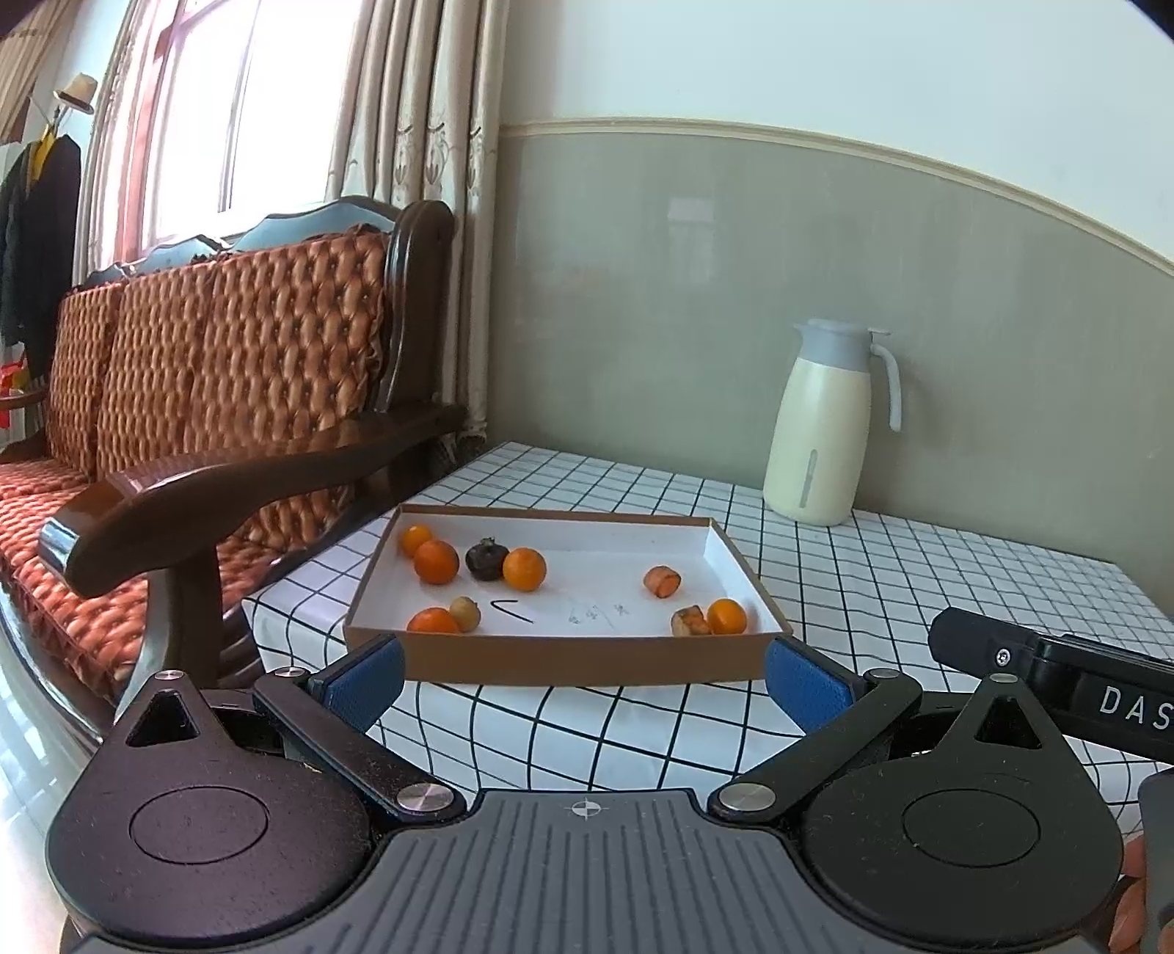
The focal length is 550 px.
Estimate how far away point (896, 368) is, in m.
0.624
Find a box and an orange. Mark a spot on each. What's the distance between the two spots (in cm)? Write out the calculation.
Box: at (601, 597), depth ~ 49.8 cm
Orange: at (434, 561), depth ~ 48.5 cm
Gap across the image ~ 15.5 cm
Depth gap = 49.8 - 48.5 = 1.3 cm
Total distance = sqrt(gap across the image**2 + depth gap**2) = sqrt(15.5**2 + 1.3**2) = 15.6 cm
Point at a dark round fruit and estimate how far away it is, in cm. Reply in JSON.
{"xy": [483, 558], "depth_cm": 50.0}
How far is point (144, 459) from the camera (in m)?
0.927
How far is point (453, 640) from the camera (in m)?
0.363
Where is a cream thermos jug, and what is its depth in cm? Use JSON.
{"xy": [821, 428], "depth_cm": 66.3}
